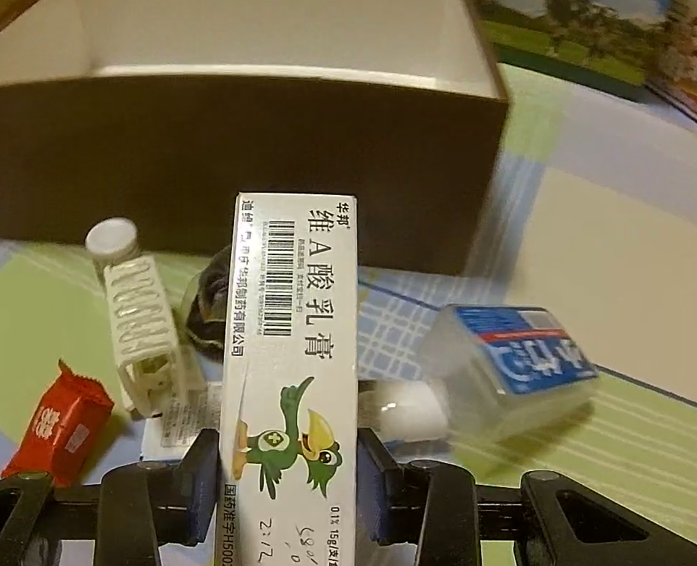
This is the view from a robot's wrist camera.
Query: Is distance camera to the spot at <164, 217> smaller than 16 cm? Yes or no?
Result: No
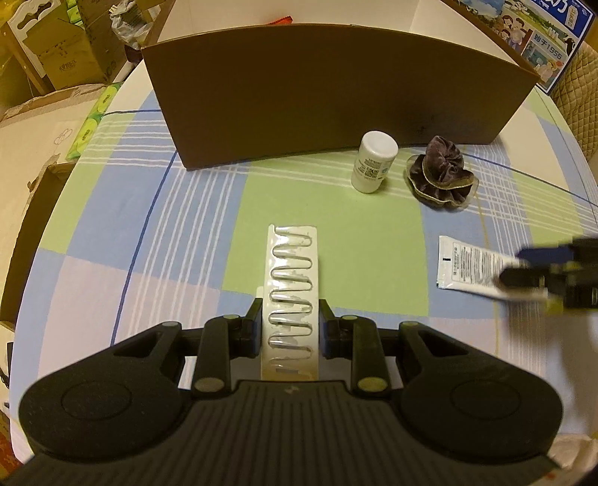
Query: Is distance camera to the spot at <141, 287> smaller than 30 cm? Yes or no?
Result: Yes
